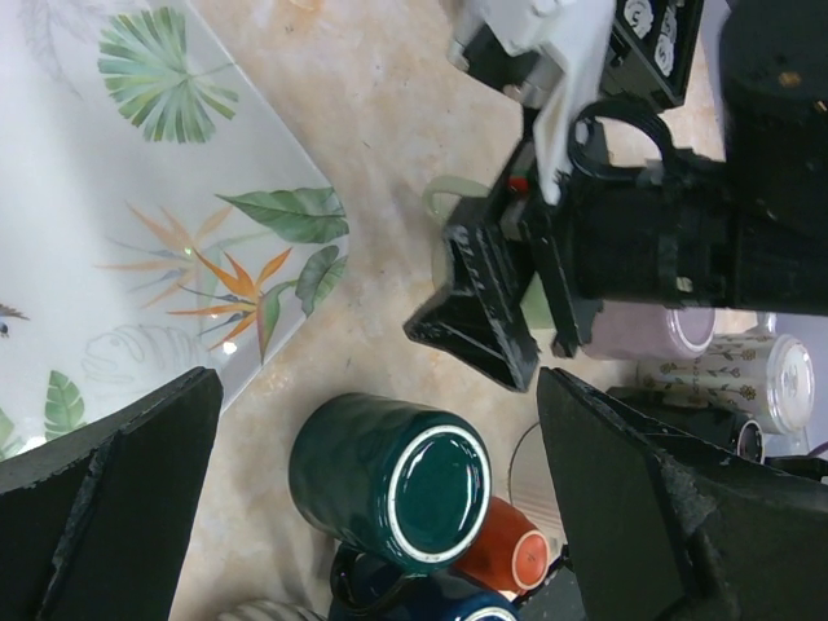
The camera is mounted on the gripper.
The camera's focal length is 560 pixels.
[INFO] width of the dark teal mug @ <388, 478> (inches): 4.4
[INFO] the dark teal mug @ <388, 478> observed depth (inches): 10.5
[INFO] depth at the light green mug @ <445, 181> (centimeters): 40.8
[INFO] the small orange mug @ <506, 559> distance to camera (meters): 0.359
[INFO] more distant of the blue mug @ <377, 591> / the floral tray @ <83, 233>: blue mug
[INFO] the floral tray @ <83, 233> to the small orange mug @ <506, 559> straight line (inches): 12.3
